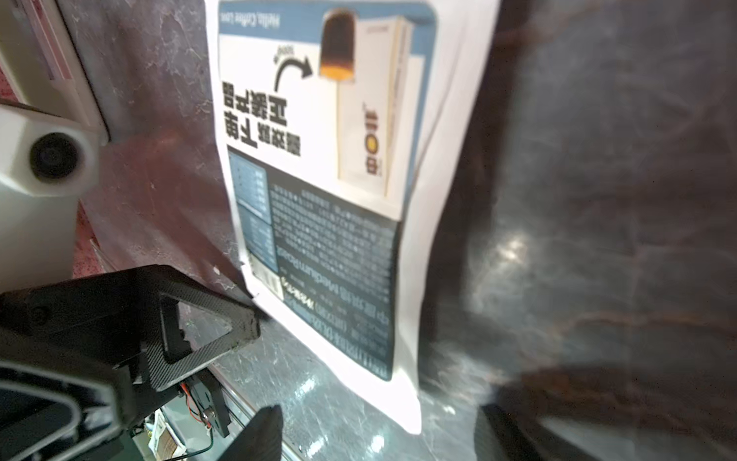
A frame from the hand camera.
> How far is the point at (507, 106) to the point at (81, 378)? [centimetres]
Straight line: 13.6 centimetres.
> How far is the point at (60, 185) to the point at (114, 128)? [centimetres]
Straight line: 11.7 centimetres.
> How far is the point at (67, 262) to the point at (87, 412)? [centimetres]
Straight line: 10.1 centimetres.
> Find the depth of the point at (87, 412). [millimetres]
I'd say 103 millimetres.
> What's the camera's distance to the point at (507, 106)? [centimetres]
About 6.6 centimetres.
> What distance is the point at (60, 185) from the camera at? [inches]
That's 6.1 inches.
